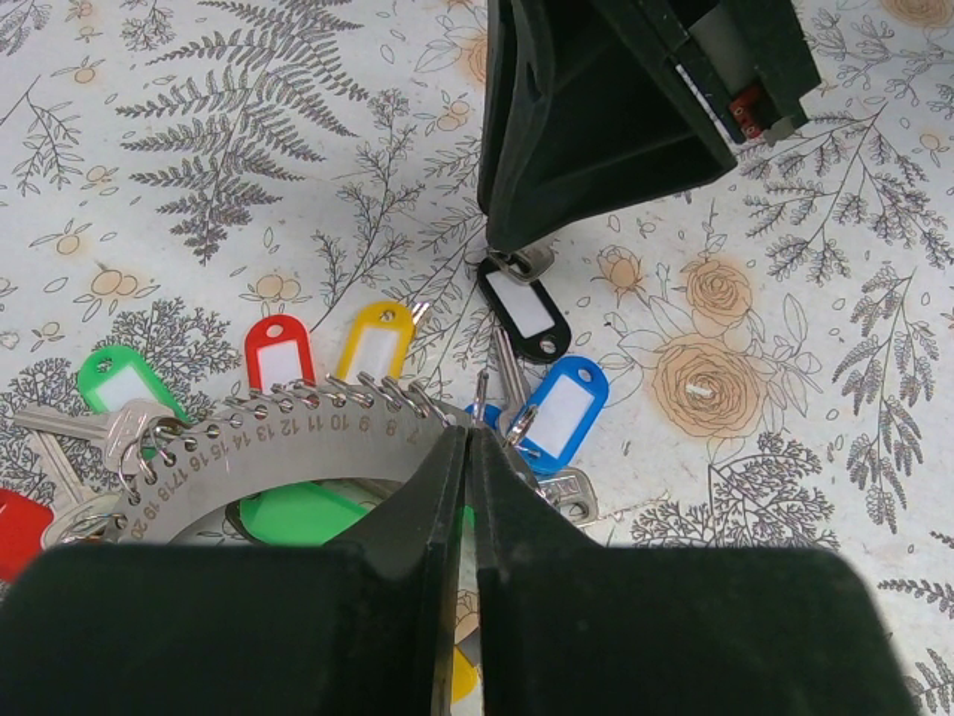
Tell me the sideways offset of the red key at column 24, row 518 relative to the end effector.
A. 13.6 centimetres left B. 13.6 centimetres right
A

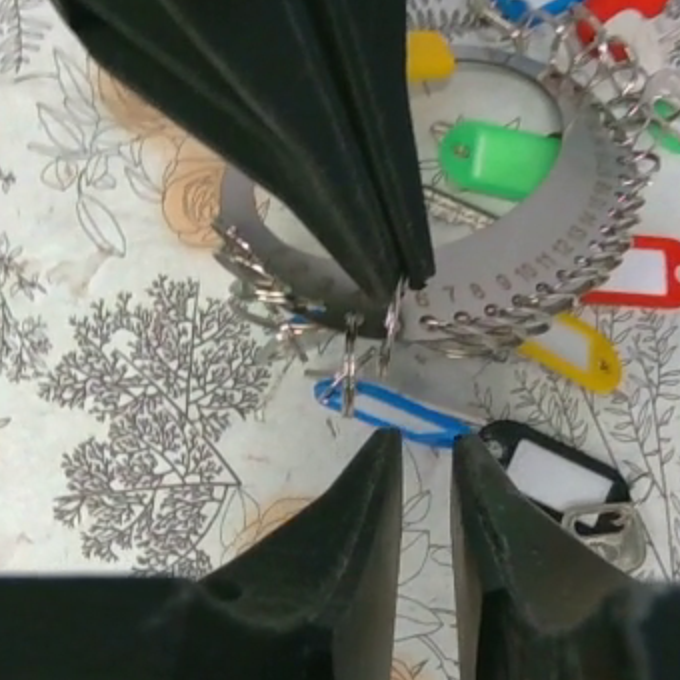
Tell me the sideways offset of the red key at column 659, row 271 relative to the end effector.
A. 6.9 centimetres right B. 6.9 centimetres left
A

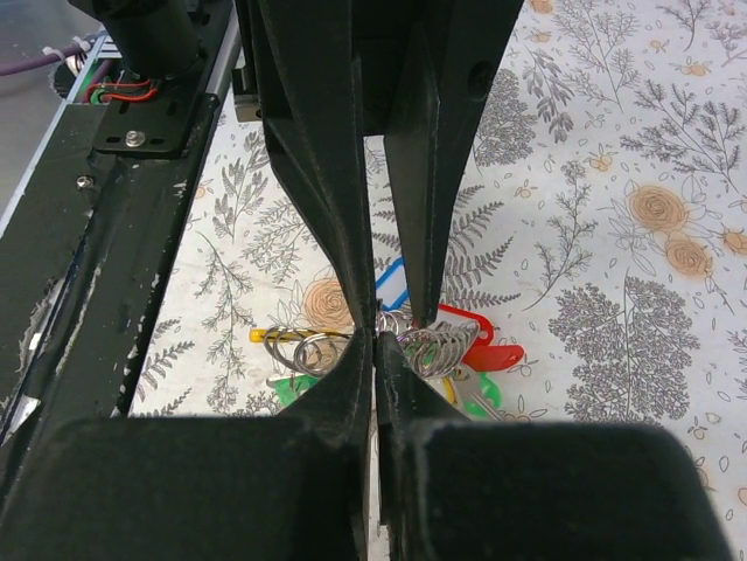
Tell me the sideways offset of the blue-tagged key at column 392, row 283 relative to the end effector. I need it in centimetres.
1.0 centimetres right

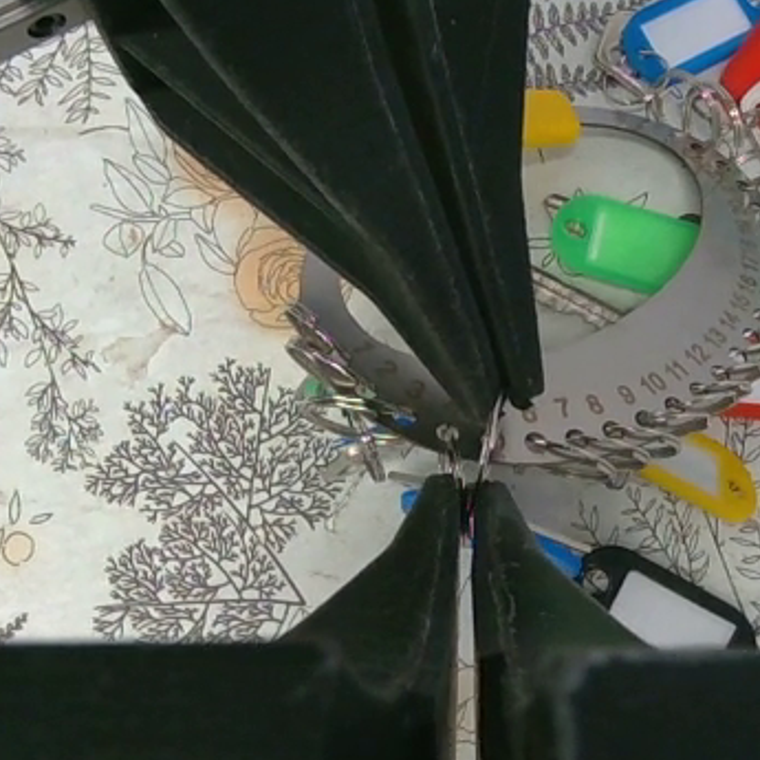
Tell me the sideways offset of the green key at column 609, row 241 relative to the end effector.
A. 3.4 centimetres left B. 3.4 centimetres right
B

